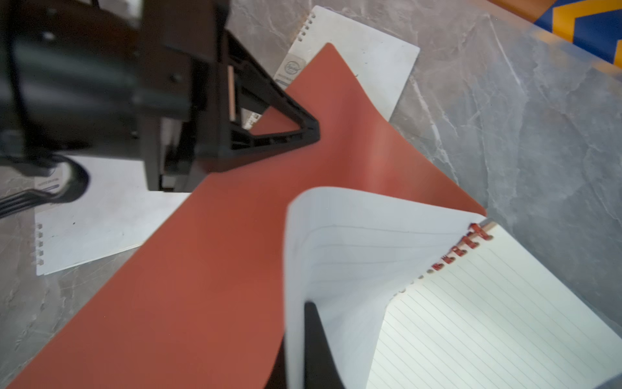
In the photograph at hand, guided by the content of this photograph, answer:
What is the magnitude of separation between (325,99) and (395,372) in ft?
0.819

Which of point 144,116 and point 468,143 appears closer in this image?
point 144,116

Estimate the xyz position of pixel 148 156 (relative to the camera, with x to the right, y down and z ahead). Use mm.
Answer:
(-75, -15, 105)

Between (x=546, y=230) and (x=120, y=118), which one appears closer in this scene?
(x=120, y=118)

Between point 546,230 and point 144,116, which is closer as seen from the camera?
point 144,116

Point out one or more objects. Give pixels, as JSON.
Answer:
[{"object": "thin lined white page", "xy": [336, 242]}]

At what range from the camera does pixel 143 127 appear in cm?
8.8

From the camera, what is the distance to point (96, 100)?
0.265 ft

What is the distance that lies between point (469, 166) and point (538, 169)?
76 mm

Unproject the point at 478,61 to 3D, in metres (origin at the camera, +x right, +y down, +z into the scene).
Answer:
(0.224, -0.156, 0.280)

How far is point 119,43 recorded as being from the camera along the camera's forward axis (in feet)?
0.260

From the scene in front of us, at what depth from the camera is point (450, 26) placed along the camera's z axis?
29.3 centimetres

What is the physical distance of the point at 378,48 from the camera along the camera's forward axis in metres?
0.289

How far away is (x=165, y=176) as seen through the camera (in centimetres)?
12.6

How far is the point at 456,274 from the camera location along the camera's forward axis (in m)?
0.226

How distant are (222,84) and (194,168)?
4.4 cm

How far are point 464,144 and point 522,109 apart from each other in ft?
0.283

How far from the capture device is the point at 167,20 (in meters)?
0.085
